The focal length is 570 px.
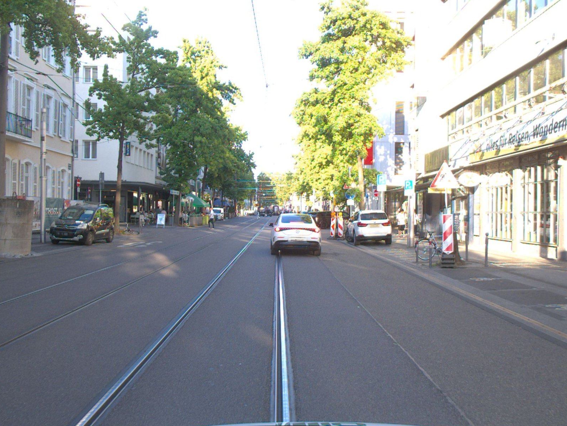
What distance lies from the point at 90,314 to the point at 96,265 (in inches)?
317

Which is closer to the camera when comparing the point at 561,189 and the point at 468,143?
the point at 561,189

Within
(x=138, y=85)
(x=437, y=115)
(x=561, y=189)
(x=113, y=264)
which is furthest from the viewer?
(x=138, y=85)

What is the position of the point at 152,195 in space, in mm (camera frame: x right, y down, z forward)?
(-14608, -1808, 63792)

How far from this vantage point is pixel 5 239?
1931cm

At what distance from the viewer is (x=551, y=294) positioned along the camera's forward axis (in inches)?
437

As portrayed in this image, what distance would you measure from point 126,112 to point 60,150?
6.51 metres

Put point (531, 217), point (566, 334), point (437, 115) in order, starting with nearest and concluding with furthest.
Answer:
point (566, 334)
point (531, 217)
point (437, 115)

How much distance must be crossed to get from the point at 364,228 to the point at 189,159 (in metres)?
29.3

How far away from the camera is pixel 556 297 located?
1082 centimetres

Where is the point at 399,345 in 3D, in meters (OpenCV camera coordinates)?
(1.35, 1.46, 6.63)

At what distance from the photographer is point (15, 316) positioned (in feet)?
27.4

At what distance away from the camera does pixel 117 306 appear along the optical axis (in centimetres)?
918

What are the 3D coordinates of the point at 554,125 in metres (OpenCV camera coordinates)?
(8.73, -2.69, 18.32)

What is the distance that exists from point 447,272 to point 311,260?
464 centimetres

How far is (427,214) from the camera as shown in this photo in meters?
35.9

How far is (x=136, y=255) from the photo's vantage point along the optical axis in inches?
765

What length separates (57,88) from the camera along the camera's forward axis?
118 ft

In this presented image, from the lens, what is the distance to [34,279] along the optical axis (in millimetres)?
12643

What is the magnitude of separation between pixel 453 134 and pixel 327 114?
40.8 feet

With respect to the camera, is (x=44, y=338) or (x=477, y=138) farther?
(x=477, y=138)

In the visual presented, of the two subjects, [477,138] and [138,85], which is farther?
[138,85]

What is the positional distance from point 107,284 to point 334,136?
90.8 feet
